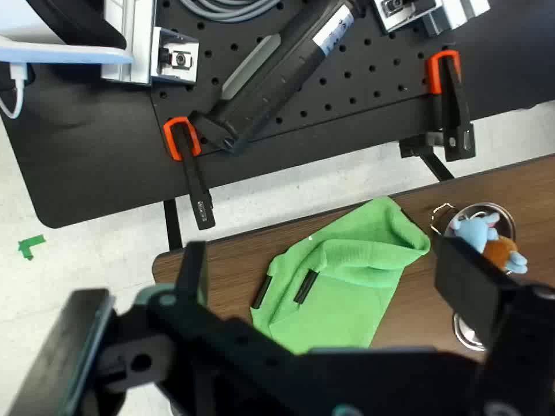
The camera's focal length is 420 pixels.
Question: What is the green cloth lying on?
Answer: A brown wooden surface.

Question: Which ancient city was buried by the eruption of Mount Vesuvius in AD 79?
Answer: Pompeii.

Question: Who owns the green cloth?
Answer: The photo can't show who owns it.

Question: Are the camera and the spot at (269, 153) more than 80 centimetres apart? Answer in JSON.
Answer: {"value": false}

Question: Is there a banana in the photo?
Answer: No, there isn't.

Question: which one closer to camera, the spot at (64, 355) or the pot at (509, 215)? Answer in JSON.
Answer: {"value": "spot at (64, 355)"}

